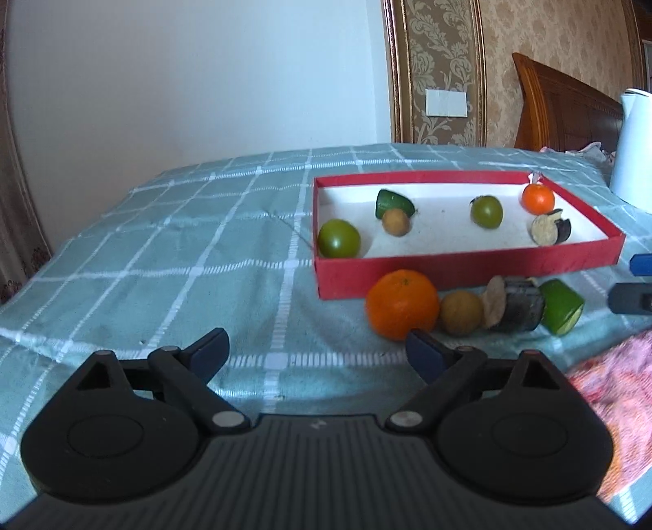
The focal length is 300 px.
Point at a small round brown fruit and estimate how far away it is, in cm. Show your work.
Location: (395, 219)
Edges: (382, 222), (410, 222)
Size in pixels = 410 - 382 = 28 px
True size ≈ 2.6 cm
Depth = focal length · true size / size in pixels = 300 · 2.6 / 28 = 27.9 cm
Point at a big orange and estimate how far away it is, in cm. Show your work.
Location: (404, 301)
Edges: (367, 316), (437, 292)
Size in pixels = √((437 - 367)² + (316 - 292)²) = 74 px
True size ≈ 4.2 cm
Depth = focal length · true size / size in pixels = 300 · 4.2 / 74 = 17.0 cm
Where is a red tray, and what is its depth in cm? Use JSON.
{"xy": [469, 255], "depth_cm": 18.9}
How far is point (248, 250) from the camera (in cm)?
28.5
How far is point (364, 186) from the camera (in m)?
0.35
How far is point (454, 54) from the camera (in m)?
0.76
